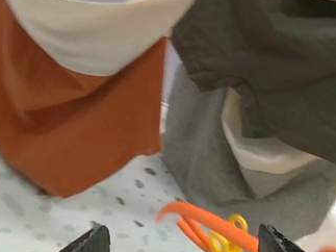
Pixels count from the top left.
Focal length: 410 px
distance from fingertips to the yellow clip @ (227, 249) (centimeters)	18
